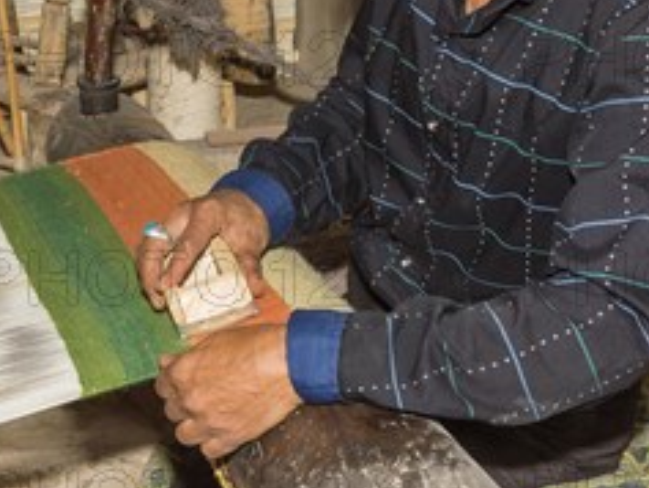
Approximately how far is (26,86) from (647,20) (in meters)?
4.07

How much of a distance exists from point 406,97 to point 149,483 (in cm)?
112

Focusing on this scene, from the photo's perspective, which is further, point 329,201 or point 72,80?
point 72,80

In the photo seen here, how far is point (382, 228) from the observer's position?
308 centimetres

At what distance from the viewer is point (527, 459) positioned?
9.57ft

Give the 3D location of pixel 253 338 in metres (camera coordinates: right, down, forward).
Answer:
(-0.09, 0.13, 2.33)

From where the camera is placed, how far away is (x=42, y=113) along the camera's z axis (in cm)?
581

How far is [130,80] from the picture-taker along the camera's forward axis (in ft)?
20.5

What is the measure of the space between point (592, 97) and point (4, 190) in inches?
45.1

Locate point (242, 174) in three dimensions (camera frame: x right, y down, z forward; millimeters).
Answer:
(-137, -117, 2919)

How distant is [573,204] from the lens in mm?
2324

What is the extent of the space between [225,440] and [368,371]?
219mm

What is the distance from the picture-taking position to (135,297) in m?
2.69

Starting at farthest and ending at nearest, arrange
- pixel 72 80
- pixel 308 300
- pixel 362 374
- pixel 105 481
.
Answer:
pixel 72 80 > pixel 105 481 > pixel 308 300 > pixel 362 374

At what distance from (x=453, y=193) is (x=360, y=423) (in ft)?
2.13

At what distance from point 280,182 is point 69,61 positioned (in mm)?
3609

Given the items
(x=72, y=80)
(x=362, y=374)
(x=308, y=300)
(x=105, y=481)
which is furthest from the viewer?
(x=72, y=80)

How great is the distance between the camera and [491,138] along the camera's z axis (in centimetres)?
267

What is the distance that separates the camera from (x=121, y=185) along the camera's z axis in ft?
10.0

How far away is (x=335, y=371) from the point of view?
2.29 metres

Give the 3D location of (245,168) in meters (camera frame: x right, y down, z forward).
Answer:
(-0.13, -0.13, 2.95)

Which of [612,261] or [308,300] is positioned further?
[308,300]

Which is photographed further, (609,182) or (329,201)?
(329,201)
